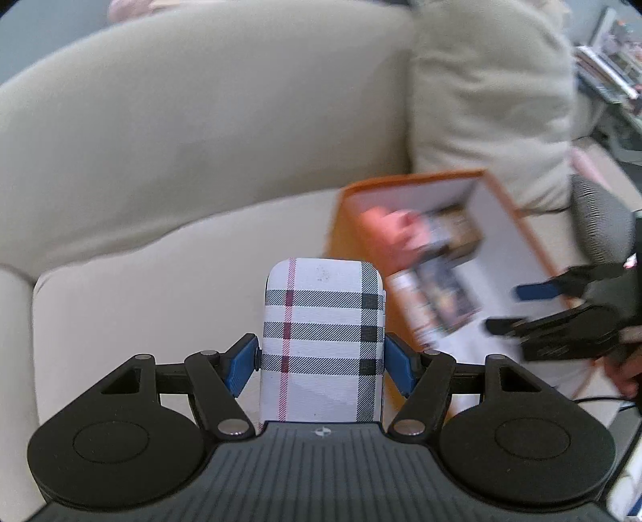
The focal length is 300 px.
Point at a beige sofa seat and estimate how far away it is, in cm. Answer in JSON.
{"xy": [141, 305], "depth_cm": 32.4}
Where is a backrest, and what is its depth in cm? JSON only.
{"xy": [181, 133], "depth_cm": 31.4}
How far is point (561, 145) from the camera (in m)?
0.421
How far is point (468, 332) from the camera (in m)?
0.346
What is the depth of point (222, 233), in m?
0.396
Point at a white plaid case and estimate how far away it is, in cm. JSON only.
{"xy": [323, 325], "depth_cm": 13.1}
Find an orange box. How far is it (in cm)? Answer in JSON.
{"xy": [518, 225], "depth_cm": 31.4}
